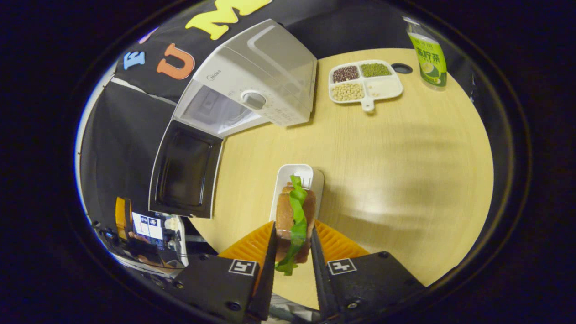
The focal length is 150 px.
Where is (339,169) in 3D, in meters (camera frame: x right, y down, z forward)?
(0.087, 0.013, 0.235)

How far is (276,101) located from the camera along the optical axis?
0.229 metres

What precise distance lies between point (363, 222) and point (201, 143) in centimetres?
58.7

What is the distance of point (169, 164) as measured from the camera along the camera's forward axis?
0.387m

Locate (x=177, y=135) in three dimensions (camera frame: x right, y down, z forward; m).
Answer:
(-0.399, -0.112, 0.410)

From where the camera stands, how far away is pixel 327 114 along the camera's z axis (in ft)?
0.921

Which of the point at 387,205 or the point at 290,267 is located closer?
the point at 290,267

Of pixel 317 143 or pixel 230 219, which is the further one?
pixel 230 219

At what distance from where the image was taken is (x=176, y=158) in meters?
0.412

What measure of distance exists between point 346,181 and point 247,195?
259 mm

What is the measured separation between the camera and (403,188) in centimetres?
15.8

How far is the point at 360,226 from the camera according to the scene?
18.1 cm

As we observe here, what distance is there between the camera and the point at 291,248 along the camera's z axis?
98 mm

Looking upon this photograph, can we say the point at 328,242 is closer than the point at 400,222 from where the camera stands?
Yes

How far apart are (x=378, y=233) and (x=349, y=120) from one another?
0.226 metres

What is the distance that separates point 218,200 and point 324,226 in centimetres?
45.7

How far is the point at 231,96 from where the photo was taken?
222 millimetres

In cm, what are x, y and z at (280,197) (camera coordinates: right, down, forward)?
(-0.7, 3.5, 12.2)

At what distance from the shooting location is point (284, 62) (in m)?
0.222

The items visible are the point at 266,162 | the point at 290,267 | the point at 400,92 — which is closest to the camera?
the point at 290,267

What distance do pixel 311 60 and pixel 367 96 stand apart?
0.225m

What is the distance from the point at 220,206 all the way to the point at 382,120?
540 millimetres

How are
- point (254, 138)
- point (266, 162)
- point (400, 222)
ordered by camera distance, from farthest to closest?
point (254, 138) > point (266, 162) > point (400, 222)
